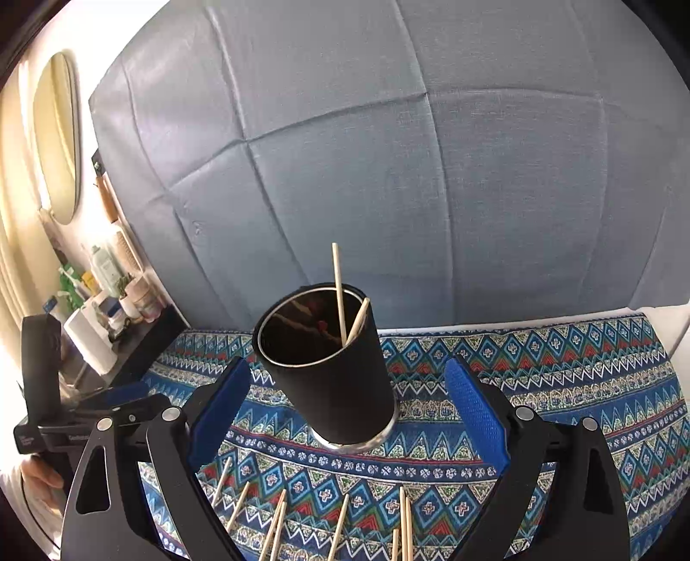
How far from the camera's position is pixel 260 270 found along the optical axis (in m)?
0.391

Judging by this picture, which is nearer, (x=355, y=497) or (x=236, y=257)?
(x=355, y=497)

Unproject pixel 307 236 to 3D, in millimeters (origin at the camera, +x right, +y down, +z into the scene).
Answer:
(-47, -65, 331)

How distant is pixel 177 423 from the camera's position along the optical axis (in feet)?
0.206

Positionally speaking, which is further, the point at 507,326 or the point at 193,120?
the point at 507,326

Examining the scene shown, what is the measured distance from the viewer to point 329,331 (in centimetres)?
28.6

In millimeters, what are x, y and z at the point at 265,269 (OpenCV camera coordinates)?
(-120, -27, 387)

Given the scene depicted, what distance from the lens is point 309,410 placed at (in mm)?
226

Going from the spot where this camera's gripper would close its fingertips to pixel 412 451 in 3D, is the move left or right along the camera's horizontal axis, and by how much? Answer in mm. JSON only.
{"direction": "right", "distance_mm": 74}

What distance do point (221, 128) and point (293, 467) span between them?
1.391ft

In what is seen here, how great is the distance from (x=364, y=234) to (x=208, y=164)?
0.232 meters

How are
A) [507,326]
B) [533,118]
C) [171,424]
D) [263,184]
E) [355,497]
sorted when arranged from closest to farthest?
[171,424]
[533,118]
[355,497]
[263,184]
[507,326]

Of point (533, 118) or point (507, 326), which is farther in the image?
point (507, 326)

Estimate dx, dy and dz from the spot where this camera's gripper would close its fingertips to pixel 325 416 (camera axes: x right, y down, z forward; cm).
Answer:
(-1.9, 8.3, 9.7)

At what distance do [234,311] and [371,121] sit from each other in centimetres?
40.6

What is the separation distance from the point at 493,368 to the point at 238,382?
322 millimetres

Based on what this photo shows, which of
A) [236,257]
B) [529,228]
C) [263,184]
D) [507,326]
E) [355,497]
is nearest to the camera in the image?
[355,497]

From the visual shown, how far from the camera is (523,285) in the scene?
0.292 metres

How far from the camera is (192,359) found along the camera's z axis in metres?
0.470

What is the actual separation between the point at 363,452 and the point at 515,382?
0.209m

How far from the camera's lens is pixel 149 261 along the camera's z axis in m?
0.473

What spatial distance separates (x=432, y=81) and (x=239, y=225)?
0.303 meters

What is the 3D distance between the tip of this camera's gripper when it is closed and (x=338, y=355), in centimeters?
5.9

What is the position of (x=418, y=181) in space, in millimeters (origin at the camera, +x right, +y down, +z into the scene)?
(77, -110, 255)

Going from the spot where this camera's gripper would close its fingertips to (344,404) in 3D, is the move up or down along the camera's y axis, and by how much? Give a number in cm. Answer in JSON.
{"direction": "down", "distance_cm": 6.6}

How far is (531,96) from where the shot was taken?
159 mm

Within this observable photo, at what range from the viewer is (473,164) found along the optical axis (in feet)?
0.740
